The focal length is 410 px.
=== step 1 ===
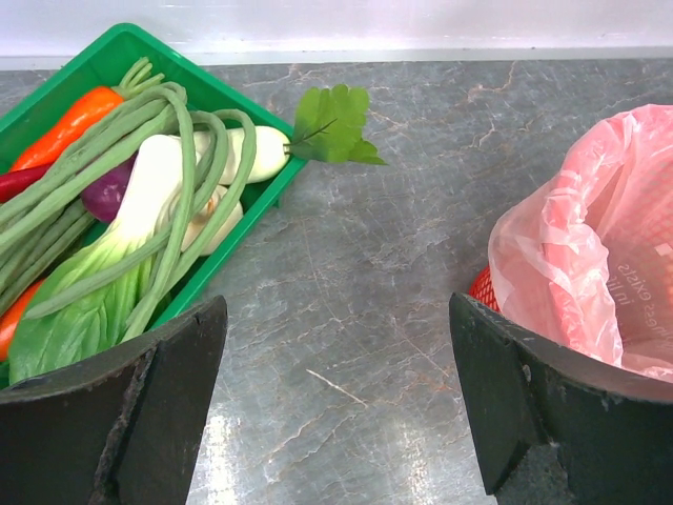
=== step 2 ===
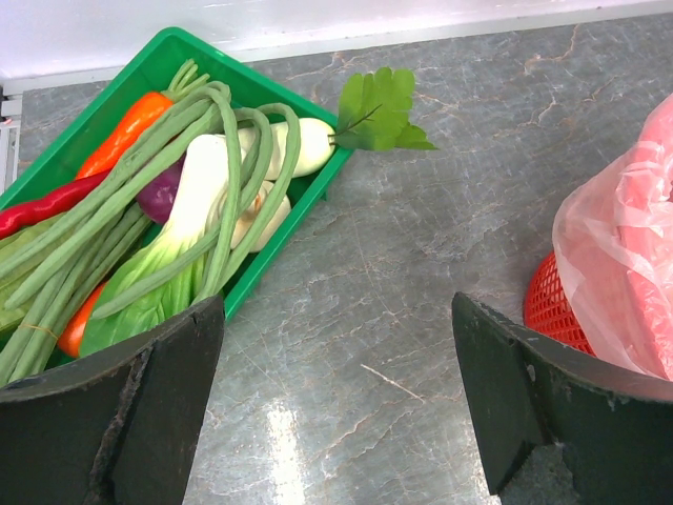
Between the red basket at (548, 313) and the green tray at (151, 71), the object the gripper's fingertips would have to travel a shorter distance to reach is the red basket.
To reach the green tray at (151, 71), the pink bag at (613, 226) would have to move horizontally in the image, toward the left.
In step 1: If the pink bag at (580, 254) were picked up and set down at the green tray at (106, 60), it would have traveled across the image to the left.
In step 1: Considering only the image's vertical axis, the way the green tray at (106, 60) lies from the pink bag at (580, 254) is up.
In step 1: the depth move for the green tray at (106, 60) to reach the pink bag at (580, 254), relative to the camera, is closer
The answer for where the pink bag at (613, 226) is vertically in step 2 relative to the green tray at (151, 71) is down.
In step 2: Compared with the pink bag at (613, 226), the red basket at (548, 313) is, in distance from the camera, farther.
